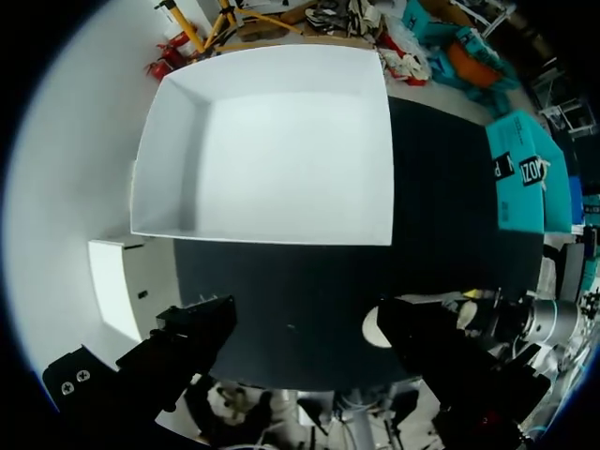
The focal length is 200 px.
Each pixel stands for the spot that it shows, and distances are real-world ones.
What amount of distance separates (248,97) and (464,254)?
0.58 meters

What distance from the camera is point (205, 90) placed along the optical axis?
0.30 m

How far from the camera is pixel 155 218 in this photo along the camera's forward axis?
286 millimetres

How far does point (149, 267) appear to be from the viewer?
2.274ft

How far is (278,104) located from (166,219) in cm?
32.1

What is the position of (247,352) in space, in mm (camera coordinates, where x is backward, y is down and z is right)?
(-373, 274, -129)

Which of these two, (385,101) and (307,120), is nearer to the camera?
(385,101)

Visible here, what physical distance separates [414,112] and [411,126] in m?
0.04

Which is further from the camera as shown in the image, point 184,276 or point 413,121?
point 184,276

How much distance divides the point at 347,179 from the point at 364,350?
35.5 cm

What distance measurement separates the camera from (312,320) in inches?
14.19

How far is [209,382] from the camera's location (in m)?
1.05

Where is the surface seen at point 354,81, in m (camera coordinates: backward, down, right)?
(-0.282, -0.275, 0.092)

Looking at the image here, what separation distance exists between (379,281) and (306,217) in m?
0.18

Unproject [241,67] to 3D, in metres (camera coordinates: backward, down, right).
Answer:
(-0.248, -0.286, -0.112)

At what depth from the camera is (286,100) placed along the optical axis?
33.9 centimetres

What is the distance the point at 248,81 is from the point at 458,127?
1.589 feet

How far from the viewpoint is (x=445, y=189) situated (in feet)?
1.10

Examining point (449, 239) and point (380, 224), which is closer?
point (380, 224)

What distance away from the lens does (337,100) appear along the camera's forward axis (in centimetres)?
33.4

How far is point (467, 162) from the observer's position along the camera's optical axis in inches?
12.89
